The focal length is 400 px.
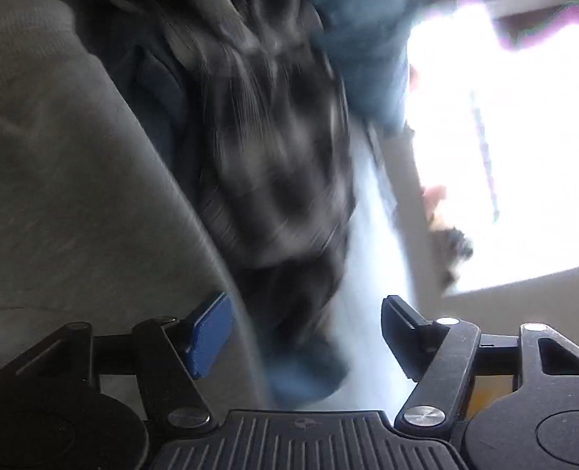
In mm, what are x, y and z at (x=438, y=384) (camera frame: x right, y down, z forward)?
(29, 30, 72)

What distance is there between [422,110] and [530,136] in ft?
2.31

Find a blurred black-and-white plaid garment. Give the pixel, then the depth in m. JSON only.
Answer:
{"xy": [262, 114], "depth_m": 0.214}

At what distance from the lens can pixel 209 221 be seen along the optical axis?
7.99 inches

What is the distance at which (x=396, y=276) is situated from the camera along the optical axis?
1.09 m

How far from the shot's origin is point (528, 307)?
1.96 m

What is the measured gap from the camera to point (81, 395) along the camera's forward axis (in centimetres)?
6.4

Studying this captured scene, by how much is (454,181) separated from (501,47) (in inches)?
34.46

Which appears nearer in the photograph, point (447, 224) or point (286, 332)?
point (286, 332)

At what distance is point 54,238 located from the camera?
0.453 feet

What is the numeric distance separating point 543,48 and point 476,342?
240.3cm

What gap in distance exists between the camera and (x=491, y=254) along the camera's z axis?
2.25m

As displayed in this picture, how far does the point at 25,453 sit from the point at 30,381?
0.02m

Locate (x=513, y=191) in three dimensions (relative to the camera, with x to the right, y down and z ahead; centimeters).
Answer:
(138.2, -25.3, 218.5)

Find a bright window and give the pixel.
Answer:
(545, 124)

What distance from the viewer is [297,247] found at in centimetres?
24.7

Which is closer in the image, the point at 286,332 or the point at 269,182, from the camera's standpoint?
the point at 269,182

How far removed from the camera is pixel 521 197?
217.9 centimetres

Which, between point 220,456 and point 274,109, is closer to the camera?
point 220,456
